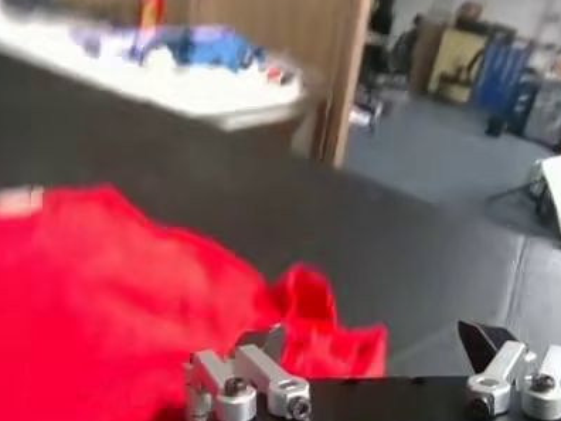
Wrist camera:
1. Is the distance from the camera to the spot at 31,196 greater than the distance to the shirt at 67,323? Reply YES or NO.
YES
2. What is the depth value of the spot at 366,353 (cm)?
The camera is 24.8 cm from the spot at 366,353.
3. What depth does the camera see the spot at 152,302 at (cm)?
About 25.1 cm.
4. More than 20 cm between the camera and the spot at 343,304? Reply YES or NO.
YES
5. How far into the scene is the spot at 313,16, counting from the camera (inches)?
Roughly 54.9 in.
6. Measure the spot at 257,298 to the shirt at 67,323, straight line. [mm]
93 mm
